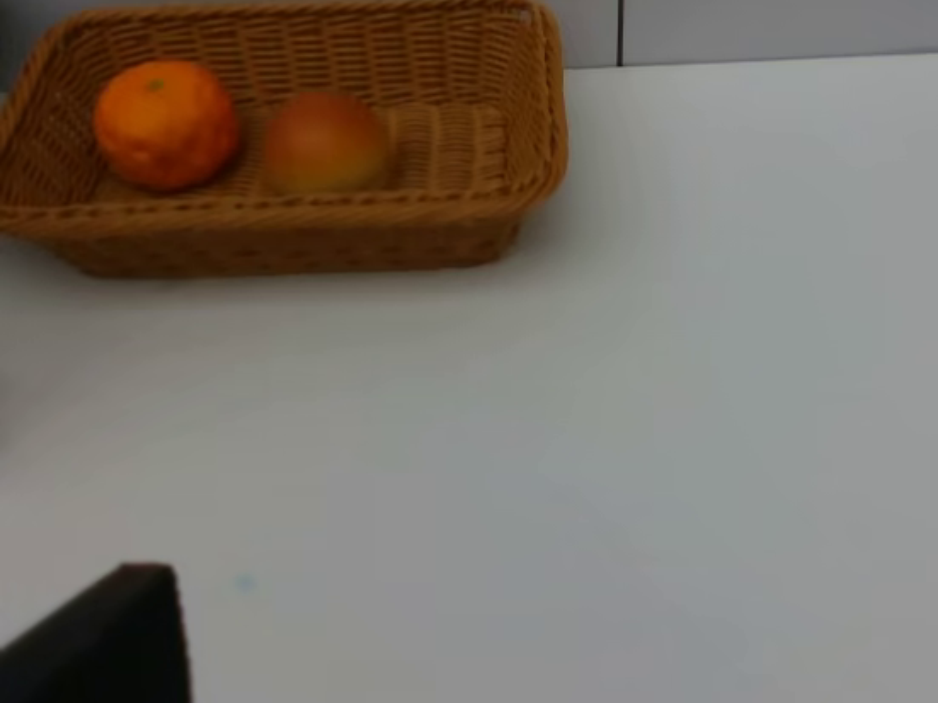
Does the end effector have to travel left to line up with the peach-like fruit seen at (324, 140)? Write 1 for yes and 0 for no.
1

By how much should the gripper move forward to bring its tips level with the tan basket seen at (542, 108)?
around 42.7 centimeters

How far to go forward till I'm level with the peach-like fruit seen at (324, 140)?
around 41.2 centimeters

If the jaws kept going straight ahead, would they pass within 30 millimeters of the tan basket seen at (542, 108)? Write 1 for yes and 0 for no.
1

